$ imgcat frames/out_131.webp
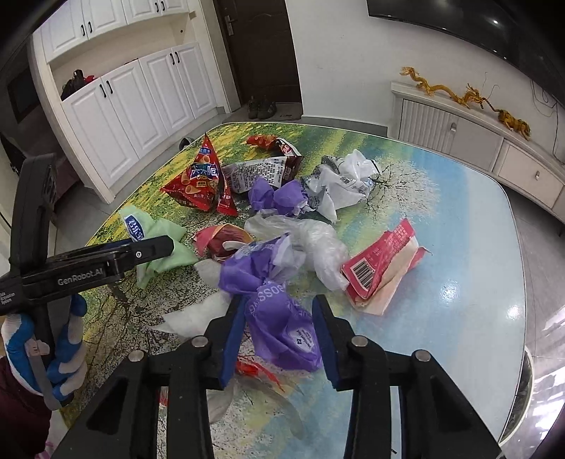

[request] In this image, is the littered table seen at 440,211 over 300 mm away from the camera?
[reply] no
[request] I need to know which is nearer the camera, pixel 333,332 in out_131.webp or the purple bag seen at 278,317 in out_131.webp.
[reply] pixel 333,332 in out_131.webp
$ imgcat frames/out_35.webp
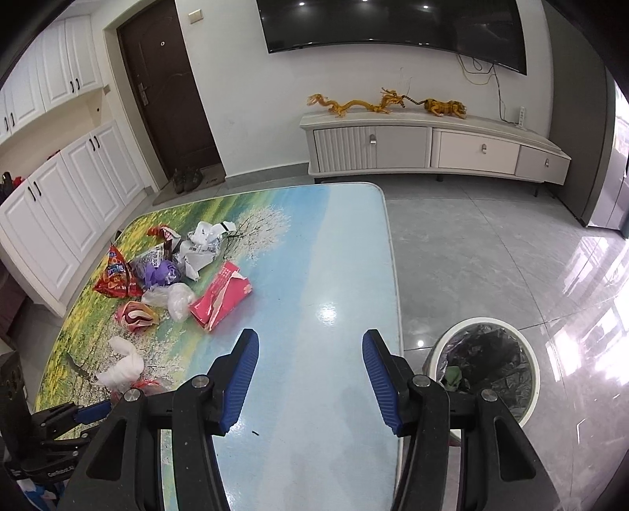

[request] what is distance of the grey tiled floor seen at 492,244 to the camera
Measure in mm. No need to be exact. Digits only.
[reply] 848
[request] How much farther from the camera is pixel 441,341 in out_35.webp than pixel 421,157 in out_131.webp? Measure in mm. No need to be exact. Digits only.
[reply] 131
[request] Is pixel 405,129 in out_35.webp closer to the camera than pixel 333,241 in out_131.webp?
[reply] no
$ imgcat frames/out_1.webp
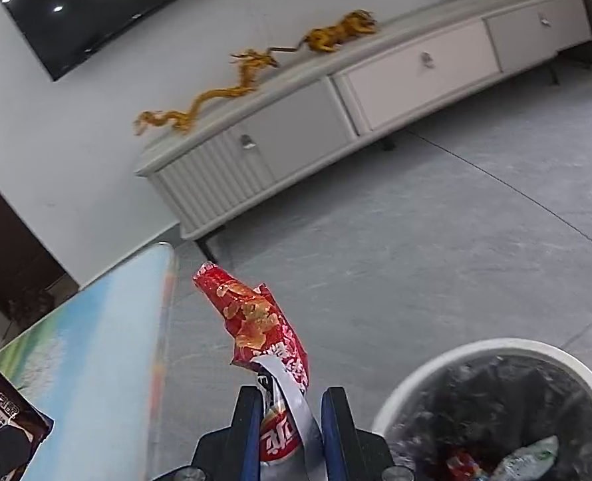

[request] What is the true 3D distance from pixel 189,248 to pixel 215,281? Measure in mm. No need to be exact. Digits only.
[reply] 1426
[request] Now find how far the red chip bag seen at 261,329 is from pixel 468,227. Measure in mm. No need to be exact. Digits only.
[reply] 915
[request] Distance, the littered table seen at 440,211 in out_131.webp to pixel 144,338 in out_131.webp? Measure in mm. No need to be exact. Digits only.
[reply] 324
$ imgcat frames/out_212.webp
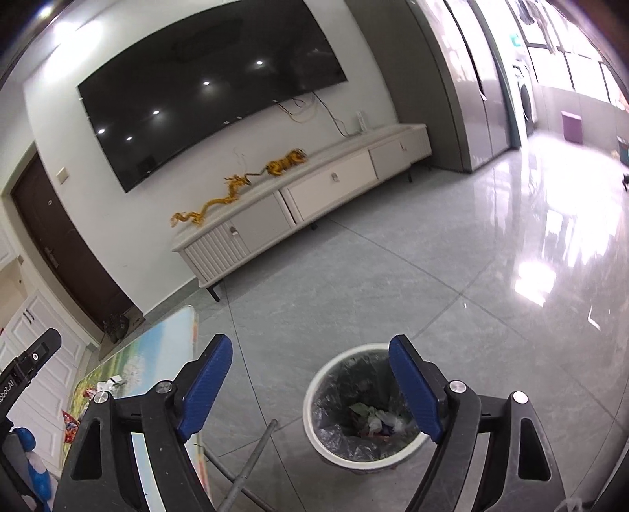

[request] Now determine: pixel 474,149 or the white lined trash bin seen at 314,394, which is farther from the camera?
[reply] pixel 474,149
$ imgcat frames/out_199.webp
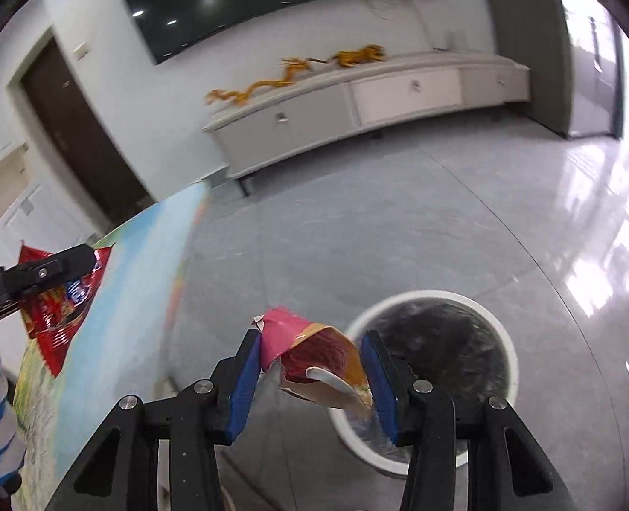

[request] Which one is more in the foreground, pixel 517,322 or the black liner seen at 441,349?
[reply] black liner seen at 441,349
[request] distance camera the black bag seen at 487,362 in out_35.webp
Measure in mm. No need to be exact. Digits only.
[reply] 386
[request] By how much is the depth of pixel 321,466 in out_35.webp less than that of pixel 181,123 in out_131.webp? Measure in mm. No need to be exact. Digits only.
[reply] 1513
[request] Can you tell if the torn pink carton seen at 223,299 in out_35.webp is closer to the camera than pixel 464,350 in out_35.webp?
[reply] yes
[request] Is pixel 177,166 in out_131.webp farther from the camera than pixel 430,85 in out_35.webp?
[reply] no
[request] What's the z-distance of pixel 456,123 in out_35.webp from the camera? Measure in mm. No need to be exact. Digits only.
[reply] 863
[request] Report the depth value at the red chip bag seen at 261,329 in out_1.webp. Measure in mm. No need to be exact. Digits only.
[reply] 139
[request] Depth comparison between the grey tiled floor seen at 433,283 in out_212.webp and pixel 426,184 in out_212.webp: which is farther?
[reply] pixel 426,184 in out_212.webp
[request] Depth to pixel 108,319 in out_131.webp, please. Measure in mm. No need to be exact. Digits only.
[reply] 173
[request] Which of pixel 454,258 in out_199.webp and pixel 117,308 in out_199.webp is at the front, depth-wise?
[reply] pixel 117,308 in out_199.webp
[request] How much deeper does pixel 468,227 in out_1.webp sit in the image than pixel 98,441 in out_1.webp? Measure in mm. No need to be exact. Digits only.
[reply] 700
